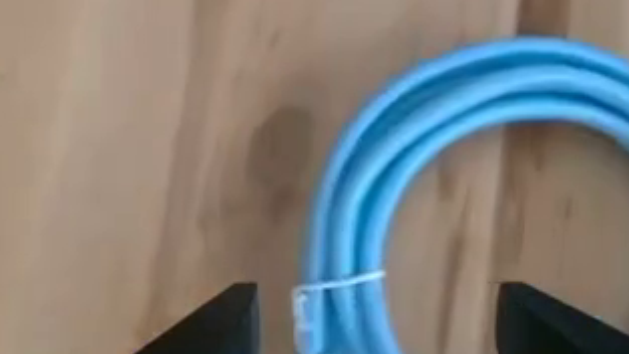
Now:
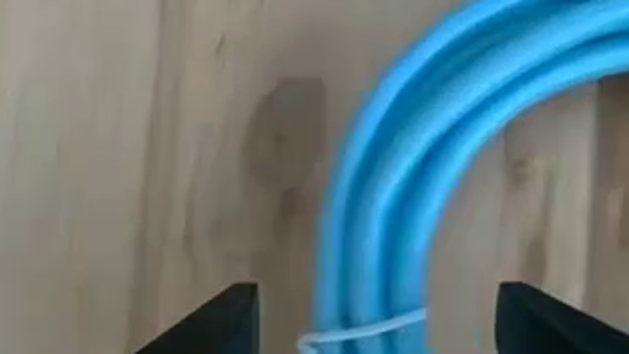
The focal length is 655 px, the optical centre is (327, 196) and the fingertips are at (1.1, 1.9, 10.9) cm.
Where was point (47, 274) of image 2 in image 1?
[88, 238]
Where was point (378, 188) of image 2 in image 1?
[352, 188]
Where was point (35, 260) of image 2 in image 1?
[78, 227]
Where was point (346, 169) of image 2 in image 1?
[332, 173]
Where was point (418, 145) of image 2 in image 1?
[381, 160]
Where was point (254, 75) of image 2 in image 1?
[260, 101]
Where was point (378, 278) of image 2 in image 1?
[352, 249]
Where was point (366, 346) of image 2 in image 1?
[341, 295]
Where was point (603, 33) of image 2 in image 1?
[511, 92]
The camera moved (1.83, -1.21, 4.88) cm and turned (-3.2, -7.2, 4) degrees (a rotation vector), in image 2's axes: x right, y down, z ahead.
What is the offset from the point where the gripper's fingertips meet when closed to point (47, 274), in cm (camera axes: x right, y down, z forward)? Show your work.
In image 1: (88, 238)
Lens distortion: small
Corrected for the turn = (88, 238) rotated by (3.2, 7.2, -4) degrees = (180, 214)
Parallax in x = 180 - 47 = 133 px
Pixels from centre = 180 - 327 = -147 px
Depth = (focal length · move right - pixels from centre · move ahead) / parallax = (655 · 1.83 - (-147) · 4.88) / 133 = (1198.65 - (-717.36)) / 133 = 1916.01 / 133 = 14.4 cm
Right of the camera = (x - centre x) · depth / focal length = (47 - 327) · 14.4 / 655 = -6.2 cm
Down from the camera = (y - centre y) · depth / focal length = (274 - 196) · 14.4 / 655 = 1.7 cm
From the fingertips = (right, down, depth) - fingertips = (-6.2, 1.7, 14.4) - (1.1, 1.9, 10.9) = (-7.3, -0.2, 3.5) cm
Between the fingers? no
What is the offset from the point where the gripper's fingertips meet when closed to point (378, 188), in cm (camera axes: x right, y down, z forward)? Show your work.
In image 1: (352, 188)
Lens distortion: small
Corrected for the turn = (352, 188) rotated by (3.2, 7.2, -4) degrees = (433, 146)
Parallax in x = 433 - 378 = 55 px
Pixels from centre = 433 - 327 = 106 px
Depth = (focal length · move right - pixels from centre · move ahead) / parallax = (655 · 1.83 - 106 · 4.88) / 55 = (1198.65 - 517.28) / 55 = 681.37 / 55 = 12.4 cm
Right of the camera = (x - centre x) · depth / focal length = (378 - 327) · 12.4 / 655 = 1.0 cm
Down from the camera = (y - centre y) · depth / focal length = (188 - 196) · 12.4 / 655 = -0.2 cm
From the fingertips = (right, down, depth) - fingertips = (1.0, -0.2, 12.4) - (1.1, 1.9, 10.9) = (-0.1, -2.1, 1.5) cm
Between the fingers? no
